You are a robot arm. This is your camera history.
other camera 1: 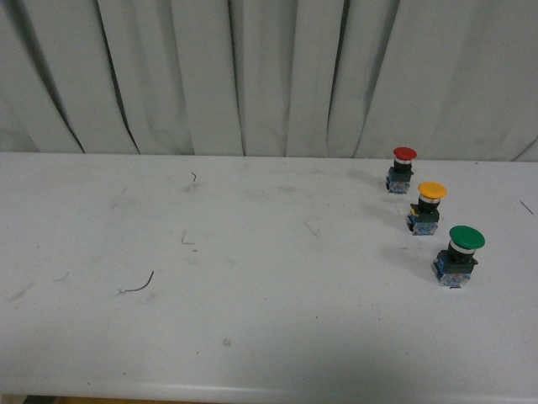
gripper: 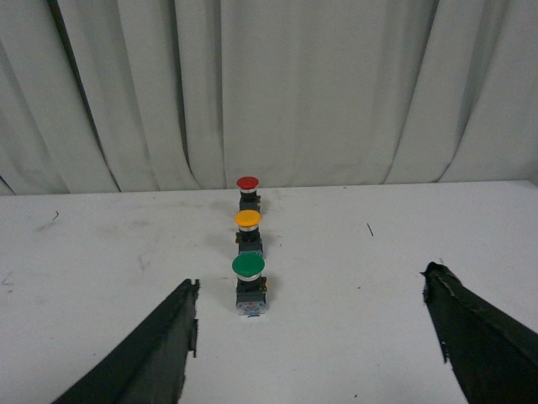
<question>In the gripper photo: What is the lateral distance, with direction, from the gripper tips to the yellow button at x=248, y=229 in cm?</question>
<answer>Roughly 4.0 cm left for the yellow button at x=248, y=229.</answer>
